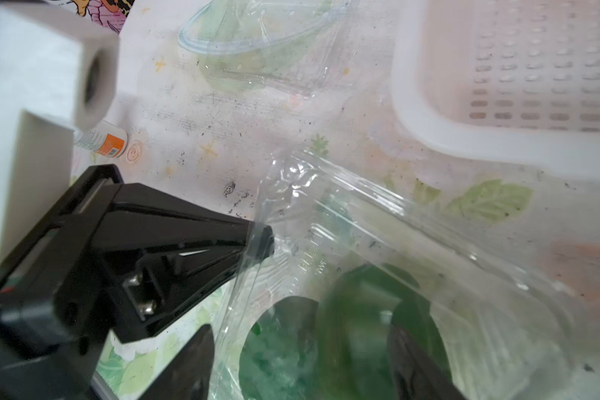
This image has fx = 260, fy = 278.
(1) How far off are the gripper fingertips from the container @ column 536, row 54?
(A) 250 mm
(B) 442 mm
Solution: A
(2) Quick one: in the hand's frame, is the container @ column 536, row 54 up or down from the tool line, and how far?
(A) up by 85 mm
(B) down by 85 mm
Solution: A
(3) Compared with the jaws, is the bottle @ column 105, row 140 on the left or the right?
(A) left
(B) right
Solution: A
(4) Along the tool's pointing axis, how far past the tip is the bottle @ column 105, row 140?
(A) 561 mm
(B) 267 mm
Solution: B
